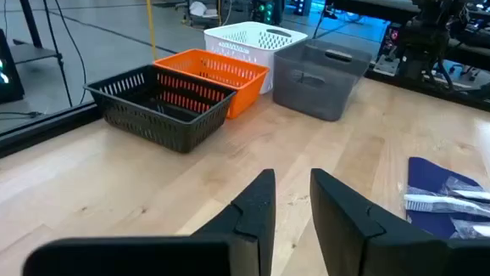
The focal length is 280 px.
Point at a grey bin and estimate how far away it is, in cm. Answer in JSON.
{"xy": [328, 75], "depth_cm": 40.6}
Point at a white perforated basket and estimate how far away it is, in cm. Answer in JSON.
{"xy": [240, 46], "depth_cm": 45.8}
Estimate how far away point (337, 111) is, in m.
0.43
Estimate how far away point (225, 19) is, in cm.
438.6
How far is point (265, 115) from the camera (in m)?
0.43
